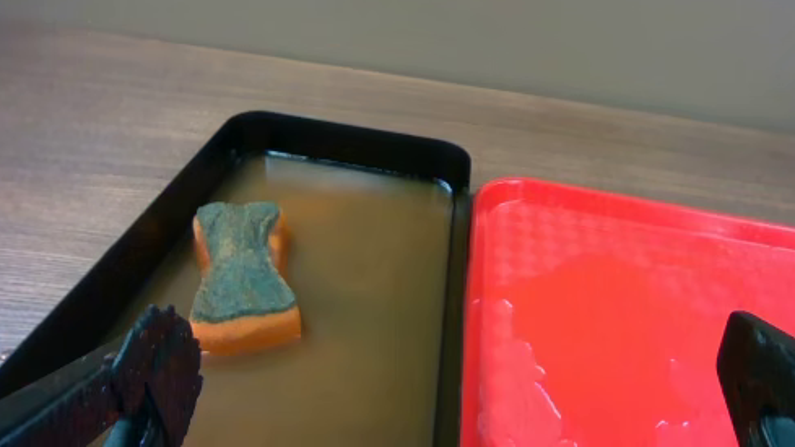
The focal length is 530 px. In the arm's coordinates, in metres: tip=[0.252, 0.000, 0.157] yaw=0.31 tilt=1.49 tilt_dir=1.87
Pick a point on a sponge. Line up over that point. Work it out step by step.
Sponge: pixel (246, 317)
Going straight down, the gripper lands: below the picture
Gap right in the picture ≈ -0.082 m
Gap up in the picture ≈ 0.117 m
Picture right, in the arm's axes = (cos(yaw), sin(yaw)) = (cos(0.31), sin(0.31)) = (0.952, 0.305)
Picture up, in the arm's axes = (-sin(yaw), cos(yaw)) = (-0.305, 0.952)
Move = gap right × picture right + gap up × picture up = -0.082 × (0.952, 0.305) + 0.117 × (-0.305, 0.952) = (-0.114, 0.086) m
New position = tip + move = (0.252, 0.000) + (-0.114, 0.086) = (0.138, 0.086) m
Length of the move = √((-0.114)² + 0.086²) = 0.143 m
Lined up before moving (within 0.02 m)? 0.143 ≥ 0.02, so no
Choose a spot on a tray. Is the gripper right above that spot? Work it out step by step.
Tray: pixel (616, 270)
Going straight down, the gripper lands: below the picture
Gap right in the picture ≈ 0.142 m
Gap up in the picture ≈ 0.217 m
Picture right, in the arm's axes = (cos(yaw), sin(yaw)) = (cos(0.31), sin(0.31)) = (0.952, 0.305)
Picture up, in the arm's axes = (-sin(yaw), cos(yaw)) = (-0.305, 0.952)
Move = gap right × picture right + gap up × picture up = 0.142 × (0.952, 0.305) + 0.217 × (-0.305, 0.952) = (0.069, 0.250) m
New position = tip + move = (0.252, 0.000) + (0.069, 0.250) = (0.321, 0.250) m
Length of the move = √(0.069² + 0.250²) = 0.259 m
Lined up (within 0.02 m)? 0.259 ≥ 0.02, so no
